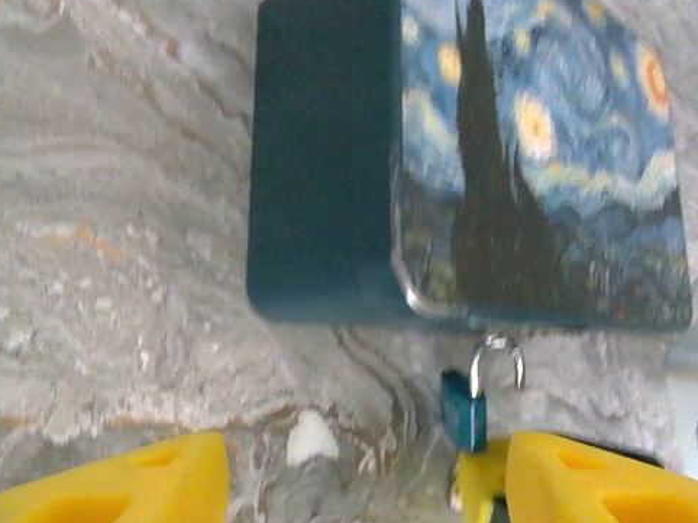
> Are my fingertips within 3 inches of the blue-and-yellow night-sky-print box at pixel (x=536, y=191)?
Nope.
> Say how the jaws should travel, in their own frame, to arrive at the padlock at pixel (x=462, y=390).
1.5 inches right, 2.9 inches down and 4.3 inches forward.
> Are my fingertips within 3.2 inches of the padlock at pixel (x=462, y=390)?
Nope.
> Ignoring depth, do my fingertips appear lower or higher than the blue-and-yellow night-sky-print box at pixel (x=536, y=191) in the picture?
Lower.
